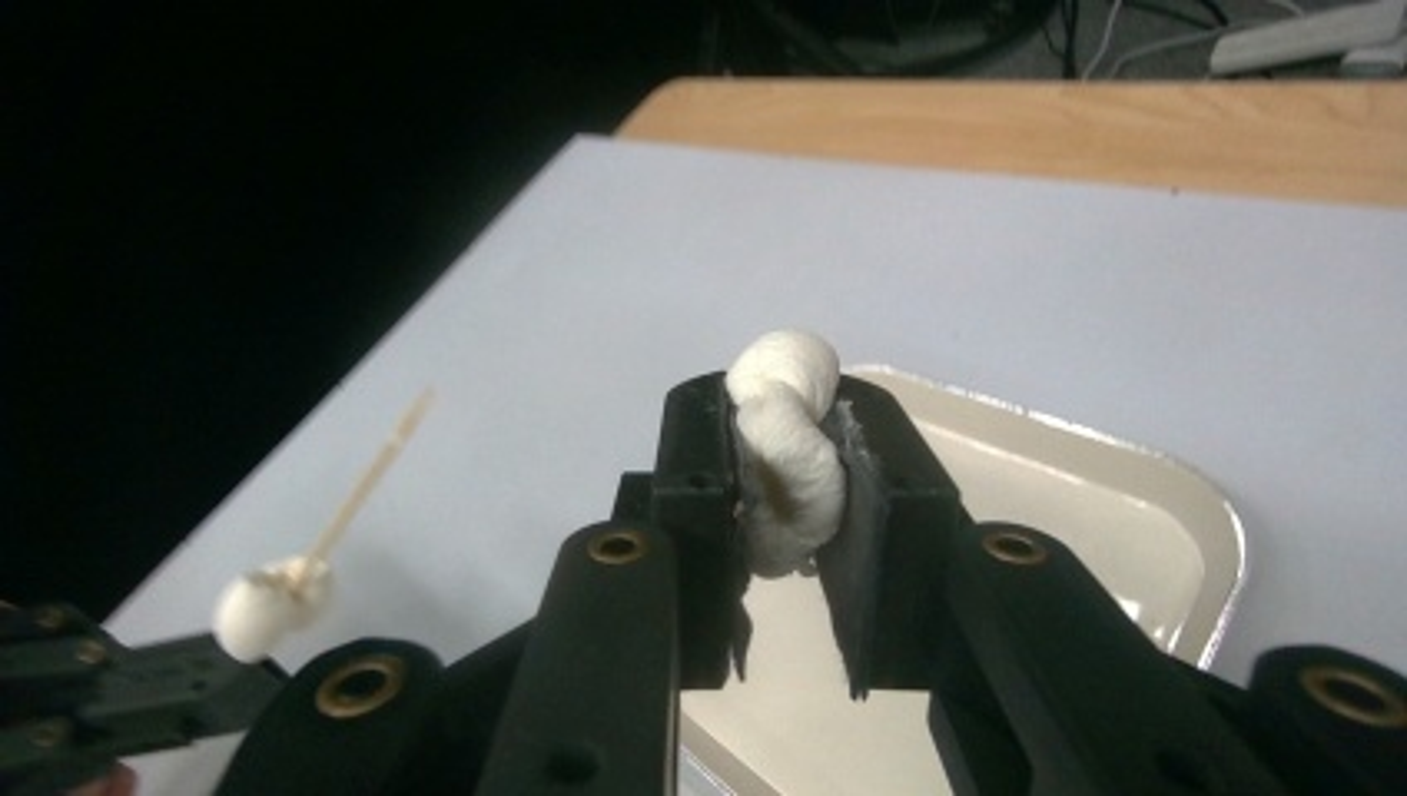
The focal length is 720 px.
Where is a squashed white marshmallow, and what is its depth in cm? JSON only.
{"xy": [784, 373], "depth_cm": 10.2}
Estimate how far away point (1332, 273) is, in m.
0.242
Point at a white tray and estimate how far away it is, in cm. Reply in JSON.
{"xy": [778, 737], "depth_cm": 22.4}
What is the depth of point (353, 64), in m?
0.802
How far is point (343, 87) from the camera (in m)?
0.795
